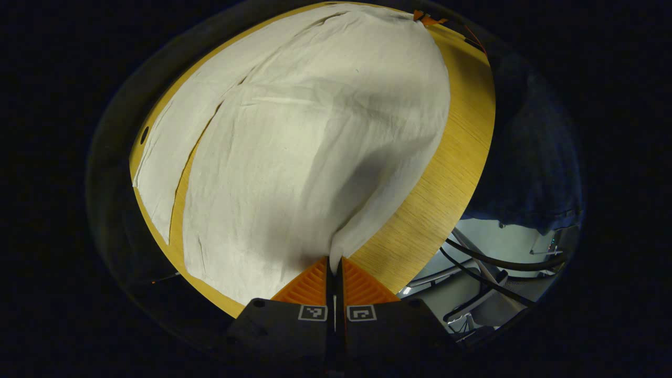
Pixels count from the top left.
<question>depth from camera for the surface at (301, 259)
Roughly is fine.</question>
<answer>5 inches</answer>
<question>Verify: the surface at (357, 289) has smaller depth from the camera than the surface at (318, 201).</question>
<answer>yes</answer>
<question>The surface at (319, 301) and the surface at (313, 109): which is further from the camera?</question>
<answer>the surface at (313, 109)</answer>
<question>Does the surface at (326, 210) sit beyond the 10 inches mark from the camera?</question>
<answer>no</answer>
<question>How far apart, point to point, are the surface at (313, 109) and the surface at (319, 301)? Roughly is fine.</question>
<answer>6 inches</answer>
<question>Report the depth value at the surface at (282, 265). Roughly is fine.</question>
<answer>6 inches</answer>
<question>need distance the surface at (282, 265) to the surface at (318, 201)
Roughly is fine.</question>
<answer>3 inches</answer>
